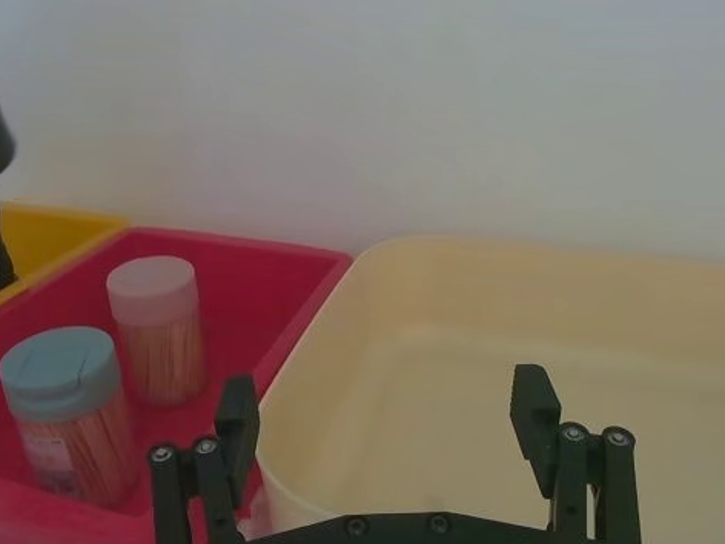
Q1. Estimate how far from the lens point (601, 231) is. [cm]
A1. Roughly 38.4 centimetres from the viewpoint.

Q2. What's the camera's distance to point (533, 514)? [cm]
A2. Point (533, 514) sits about 30.2 centimetres away.

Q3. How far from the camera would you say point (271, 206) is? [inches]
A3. The depth is 17.8 inches.

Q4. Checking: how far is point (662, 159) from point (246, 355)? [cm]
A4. About 29.2 centimetres, straight-line.

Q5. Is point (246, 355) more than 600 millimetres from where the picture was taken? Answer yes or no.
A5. No

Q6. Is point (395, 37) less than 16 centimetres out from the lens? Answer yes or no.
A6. No

